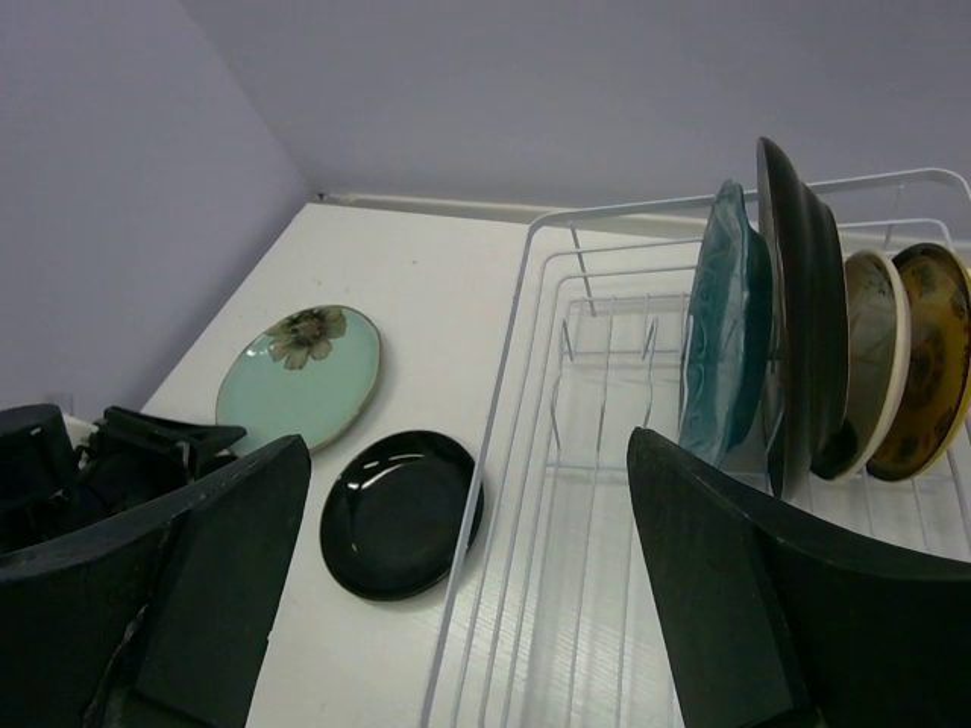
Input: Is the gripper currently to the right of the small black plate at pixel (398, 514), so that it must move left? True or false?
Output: True
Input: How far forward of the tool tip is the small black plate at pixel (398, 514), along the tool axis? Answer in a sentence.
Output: In the pointing direction, the distance still to close between the jaws and the small black plate at pixel (398, 514) is 15.1 cm.
